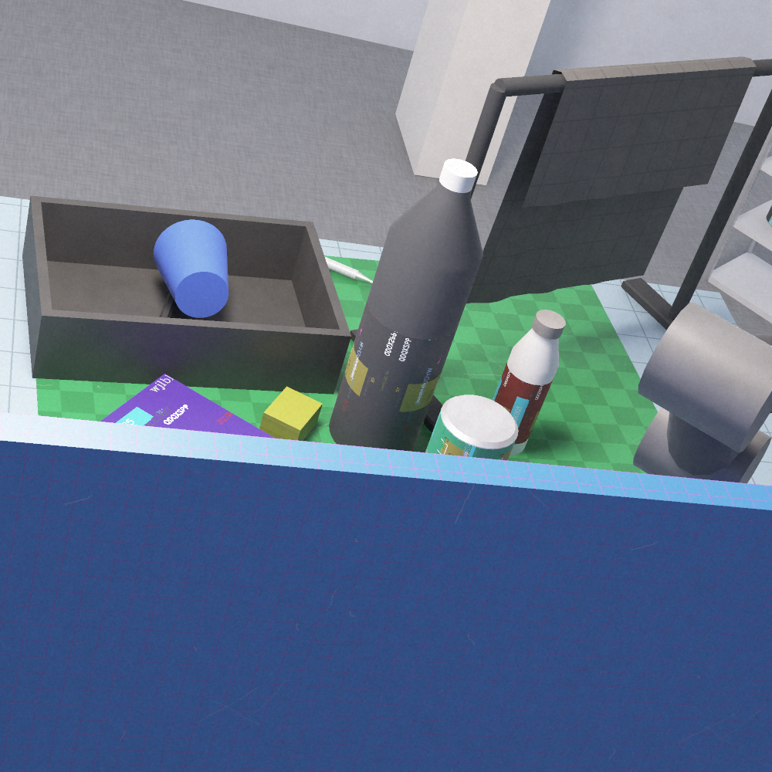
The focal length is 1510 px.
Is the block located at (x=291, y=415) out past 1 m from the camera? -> Yes.
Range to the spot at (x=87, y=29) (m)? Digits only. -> 3.52
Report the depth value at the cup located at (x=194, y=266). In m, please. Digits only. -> 1.50
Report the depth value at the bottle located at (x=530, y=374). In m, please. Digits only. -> 1.47
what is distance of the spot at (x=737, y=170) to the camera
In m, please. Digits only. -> 1.67
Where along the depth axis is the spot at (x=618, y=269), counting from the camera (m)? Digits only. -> 1.69
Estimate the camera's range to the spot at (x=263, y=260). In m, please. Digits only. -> 1.64
